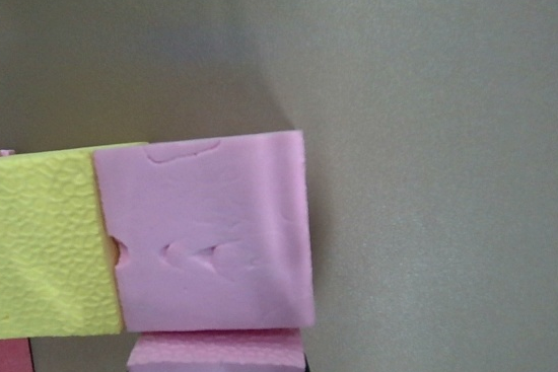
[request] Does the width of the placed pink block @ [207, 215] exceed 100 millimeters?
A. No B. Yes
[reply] A. No
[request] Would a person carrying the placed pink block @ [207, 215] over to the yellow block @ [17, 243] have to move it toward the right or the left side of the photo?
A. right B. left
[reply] B. left
